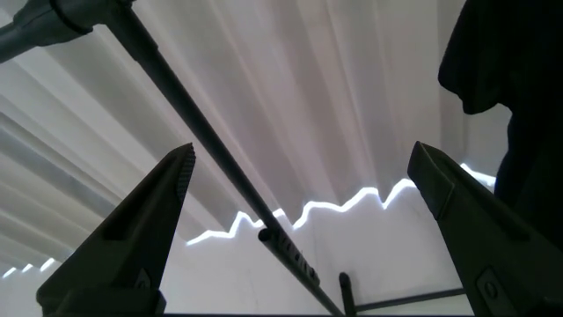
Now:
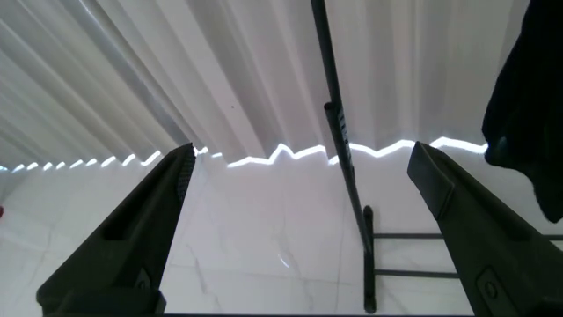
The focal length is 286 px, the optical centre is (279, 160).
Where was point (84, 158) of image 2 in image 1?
[18, 265]
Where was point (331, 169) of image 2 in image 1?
[296, 234]
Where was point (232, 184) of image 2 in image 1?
[193, 268]
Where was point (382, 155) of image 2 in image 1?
[347, 209]
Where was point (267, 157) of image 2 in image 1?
[227, 229]
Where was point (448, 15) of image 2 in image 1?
[379, 72]
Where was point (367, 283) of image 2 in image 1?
out of view
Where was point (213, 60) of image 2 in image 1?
[142, 147]
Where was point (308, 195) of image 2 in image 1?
[277, 269]
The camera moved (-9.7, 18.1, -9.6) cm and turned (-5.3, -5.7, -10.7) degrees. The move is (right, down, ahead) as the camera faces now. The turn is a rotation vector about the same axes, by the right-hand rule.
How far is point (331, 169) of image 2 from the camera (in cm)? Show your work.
In image 1: (296, 234)
Lens distortion: small
With the camera's turn undone = (296, 234) rotated by (5.3, 5.7, 10.7) degrees = (313, 211)
Parallax in y = 211 - 169 = 42 px
Pixels from centre = 211 - 160 = 51 px
Depth = (focal length · move down - pixels from centre · move ahead) / parallax = (286 · 18.1 - 51 · (-9.6)) / 42 = (5176.6 - (-489.6)) / 42 = 5666.2 / 42 = 134.9 cm
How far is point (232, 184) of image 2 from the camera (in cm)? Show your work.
In image 1: (193, 268)
Lens distortion: small
With the camera's turn undone = (193, 268) rotated by (5.3, 5.7, 10.7) degrees = (210, 222)
Parallax in y = 222 - 184 = 38 px
Pixels from centre = 222 - 160 = 62 px
Depth = (focal length · move down - pixels from centre · move ahead) / parallax = (286 · 18.1 - 62 · (-9.6)) / 38 = (5176.6 - (-595.2)) / 38 = 5771.8 / 38 = 151.9 cm
